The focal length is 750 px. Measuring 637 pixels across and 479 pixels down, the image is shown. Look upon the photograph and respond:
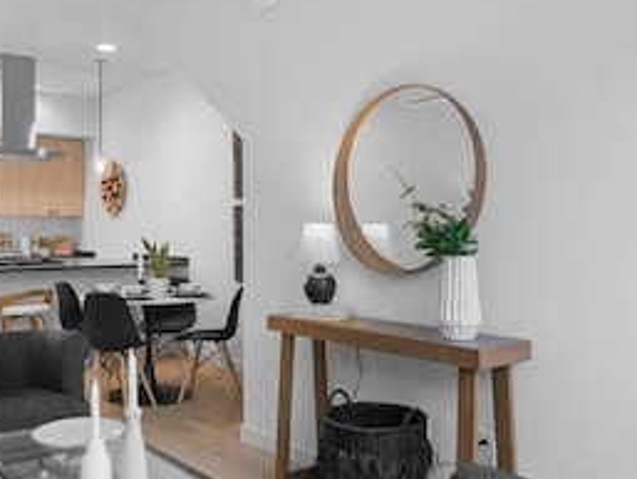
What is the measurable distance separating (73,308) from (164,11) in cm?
216

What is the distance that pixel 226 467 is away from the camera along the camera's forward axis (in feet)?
12.5

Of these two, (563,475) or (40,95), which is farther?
(40,95)

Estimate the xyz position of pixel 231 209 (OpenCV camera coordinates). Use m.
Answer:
(-0.75, -0.23, 6.36)

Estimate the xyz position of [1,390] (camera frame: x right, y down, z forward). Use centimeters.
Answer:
(-149, 71, 333)

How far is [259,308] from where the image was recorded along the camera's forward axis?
4261mm

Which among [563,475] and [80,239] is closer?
[563,475]

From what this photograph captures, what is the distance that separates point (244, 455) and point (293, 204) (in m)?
1.39

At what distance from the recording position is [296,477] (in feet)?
11.6

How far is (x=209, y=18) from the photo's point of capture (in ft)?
14.9

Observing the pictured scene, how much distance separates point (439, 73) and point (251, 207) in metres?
1.45

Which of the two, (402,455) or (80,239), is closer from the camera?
(402,455)

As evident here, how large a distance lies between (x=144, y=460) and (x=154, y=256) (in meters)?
3.73

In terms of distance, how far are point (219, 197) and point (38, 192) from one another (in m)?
2.74

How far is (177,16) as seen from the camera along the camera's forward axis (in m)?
4.81

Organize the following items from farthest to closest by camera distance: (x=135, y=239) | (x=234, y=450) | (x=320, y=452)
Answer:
(x=135, y=239), (x=234, y=450), (x=320, y=452)

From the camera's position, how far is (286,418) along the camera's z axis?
346 centimetres

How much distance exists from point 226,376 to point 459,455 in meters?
3.58

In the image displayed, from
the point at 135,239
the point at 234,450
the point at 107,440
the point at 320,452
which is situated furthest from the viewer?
the point at 135,239

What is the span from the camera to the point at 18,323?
19.9ft

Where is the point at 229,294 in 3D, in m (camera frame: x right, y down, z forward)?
(-0.79, 0.48, 6.42)

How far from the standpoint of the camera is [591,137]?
108 inches

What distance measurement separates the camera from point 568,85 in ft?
9.20
